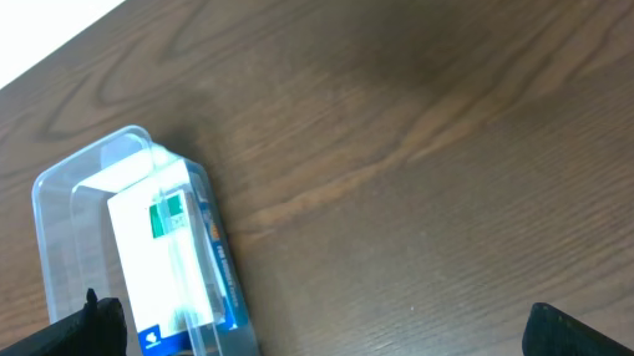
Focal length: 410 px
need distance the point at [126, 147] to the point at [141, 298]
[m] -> 0.143
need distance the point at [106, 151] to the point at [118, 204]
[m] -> 0.074
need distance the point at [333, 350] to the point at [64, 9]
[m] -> 0.494
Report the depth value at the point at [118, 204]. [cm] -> 41.1
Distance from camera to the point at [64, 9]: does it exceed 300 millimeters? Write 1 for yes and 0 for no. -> 1
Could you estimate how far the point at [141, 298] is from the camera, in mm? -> 383
